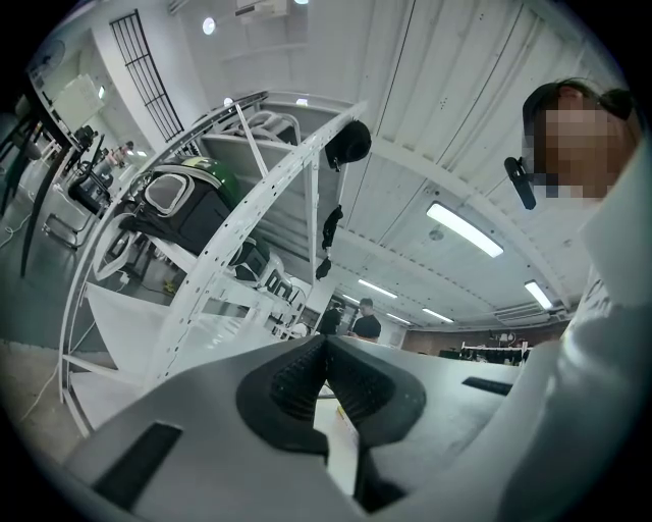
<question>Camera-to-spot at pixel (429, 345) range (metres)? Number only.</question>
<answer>4.66</answer>
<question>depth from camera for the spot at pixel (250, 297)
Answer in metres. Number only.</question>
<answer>0.40</answer>
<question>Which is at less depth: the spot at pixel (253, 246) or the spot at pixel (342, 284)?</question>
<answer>spot at pixel (253, 246)</answer>
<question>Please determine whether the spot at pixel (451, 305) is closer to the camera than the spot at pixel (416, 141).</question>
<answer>no</answer>
